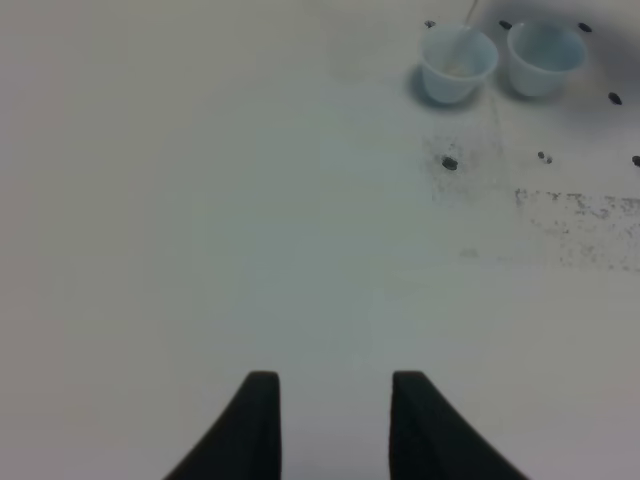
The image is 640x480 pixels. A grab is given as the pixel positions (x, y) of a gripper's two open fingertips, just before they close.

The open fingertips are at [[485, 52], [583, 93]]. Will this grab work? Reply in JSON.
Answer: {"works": true}

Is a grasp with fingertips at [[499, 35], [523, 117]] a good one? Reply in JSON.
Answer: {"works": true}

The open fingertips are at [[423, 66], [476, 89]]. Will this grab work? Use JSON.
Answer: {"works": false, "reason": "too_narrow"}

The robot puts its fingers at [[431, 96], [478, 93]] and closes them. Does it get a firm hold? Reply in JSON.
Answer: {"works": false, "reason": "too_narrow"}

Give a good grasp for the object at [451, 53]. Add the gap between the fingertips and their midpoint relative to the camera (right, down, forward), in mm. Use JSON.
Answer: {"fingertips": [[398, 64], [499, 95]], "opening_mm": 79, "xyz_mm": [93, -124, 462]}

